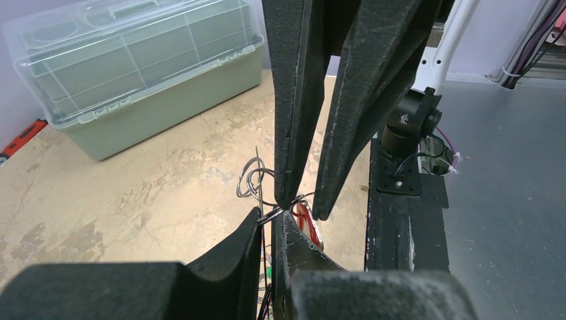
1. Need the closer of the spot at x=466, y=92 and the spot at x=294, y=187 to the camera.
The spot at x=294, y=187.
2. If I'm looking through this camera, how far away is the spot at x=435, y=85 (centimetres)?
Roughly 40.0 cm.
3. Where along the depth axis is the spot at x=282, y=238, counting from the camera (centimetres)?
Roughly 10.5 cm.
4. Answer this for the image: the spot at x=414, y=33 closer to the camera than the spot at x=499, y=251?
Yes.
